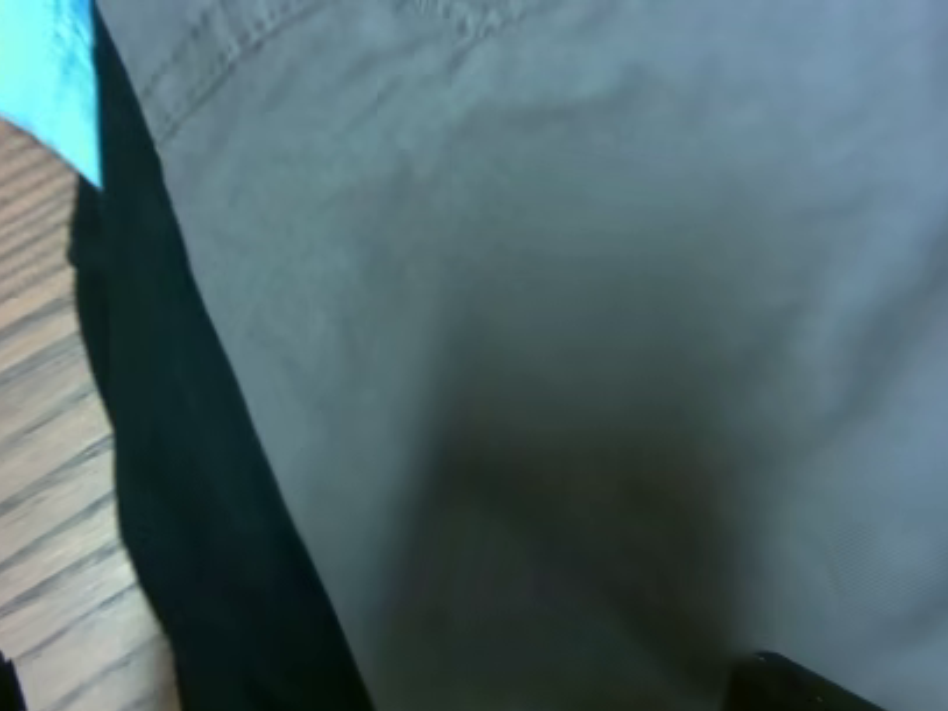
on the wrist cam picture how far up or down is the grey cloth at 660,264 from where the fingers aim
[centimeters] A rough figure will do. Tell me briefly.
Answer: That's 4 cm up, gripper frame.
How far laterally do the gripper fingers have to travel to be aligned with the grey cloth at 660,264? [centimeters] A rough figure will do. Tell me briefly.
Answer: Maybe 4 cm to the right.
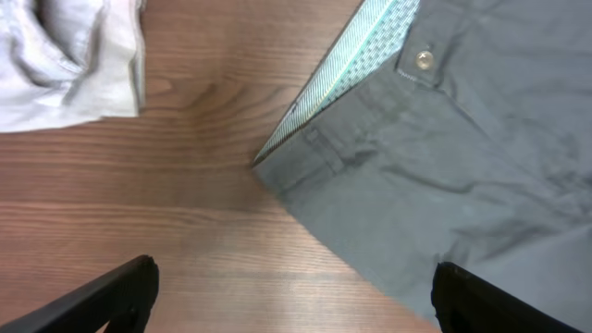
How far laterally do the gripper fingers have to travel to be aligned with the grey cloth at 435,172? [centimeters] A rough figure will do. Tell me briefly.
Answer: Maybe 14 cm to the right.
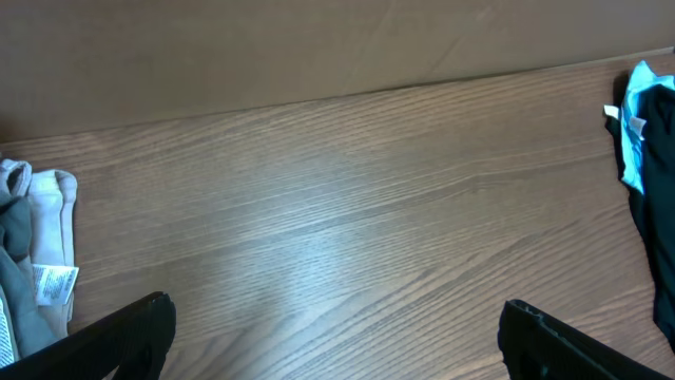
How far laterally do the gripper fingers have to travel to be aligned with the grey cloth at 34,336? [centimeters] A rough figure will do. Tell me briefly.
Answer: Maybe 23 cm to the left.
